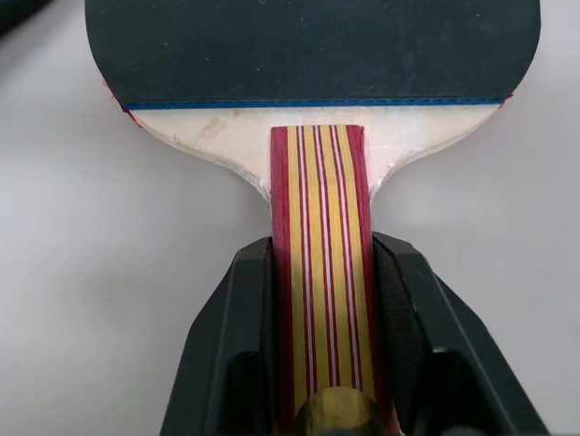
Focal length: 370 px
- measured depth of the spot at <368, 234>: 86mm
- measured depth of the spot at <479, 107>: 110mm
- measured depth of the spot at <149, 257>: 111mm
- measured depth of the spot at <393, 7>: 115mm
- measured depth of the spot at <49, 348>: 103mm
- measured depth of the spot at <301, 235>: 85mm
